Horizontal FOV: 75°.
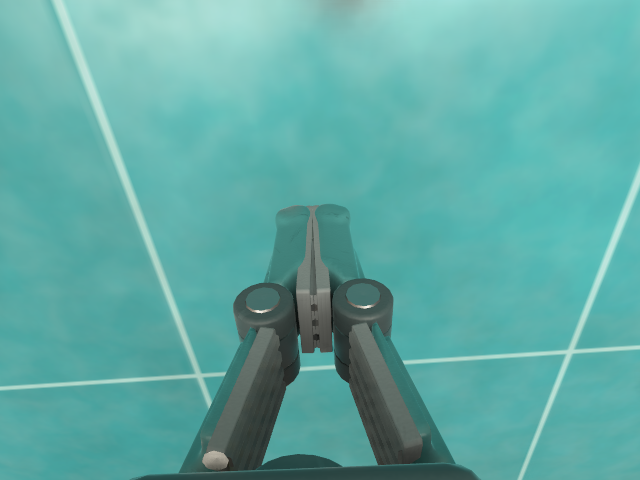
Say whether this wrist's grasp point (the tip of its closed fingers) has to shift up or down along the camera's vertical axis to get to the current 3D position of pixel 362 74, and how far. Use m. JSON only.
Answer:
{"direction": "up", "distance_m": 0.117}

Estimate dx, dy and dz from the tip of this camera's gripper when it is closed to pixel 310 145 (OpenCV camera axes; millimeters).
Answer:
(-5, -75, 169)

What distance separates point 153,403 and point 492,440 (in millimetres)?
424

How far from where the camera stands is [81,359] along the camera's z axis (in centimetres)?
43.3

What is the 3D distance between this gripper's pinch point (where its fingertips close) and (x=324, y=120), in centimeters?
18.3

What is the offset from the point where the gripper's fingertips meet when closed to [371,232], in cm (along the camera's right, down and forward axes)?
(4.5, -1.2, 21.3)

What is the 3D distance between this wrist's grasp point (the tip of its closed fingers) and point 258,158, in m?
0.192

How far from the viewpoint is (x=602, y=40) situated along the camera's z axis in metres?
0.269

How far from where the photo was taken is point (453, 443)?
0.537 m

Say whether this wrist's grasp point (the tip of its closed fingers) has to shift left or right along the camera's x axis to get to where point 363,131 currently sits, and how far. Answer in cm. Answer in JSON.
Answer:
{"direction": "right", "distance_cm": 3.3}

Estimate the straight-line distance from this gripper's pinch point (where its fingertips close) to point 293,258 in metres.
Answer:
0.022

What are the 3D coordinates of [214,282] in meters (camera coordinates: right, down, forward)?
(-0.096, 0.039, 0.377)

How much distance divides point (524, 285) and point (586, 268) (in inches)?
2.16

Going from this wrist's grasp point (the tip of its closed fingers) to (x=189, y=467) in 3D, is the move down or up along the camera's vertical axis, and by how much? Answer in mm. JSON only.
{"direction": "down", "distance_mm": 36}

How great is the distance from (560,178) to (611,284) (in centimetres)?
13.8

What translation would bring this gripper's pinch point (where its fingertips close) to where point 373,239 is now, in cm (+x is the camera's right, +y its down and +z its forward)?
(4.7, -0.6, 21.7)

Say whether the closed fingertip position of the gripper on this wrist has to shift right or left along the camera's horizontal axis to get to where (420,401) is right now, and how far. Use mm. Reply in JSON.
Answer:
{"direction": "right", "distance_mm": 23}

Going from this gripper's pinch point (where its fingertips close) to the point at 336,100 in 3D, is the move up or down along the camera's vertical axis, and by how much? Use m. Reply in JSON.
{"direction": "up", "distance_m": 0.102}

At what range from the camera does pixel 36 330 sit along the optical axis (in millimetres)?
408

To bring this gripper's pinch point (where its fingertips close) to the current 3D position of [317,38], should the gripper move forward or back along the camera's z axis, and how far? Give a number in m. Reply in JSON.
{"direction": "forward", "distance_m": 0.129}
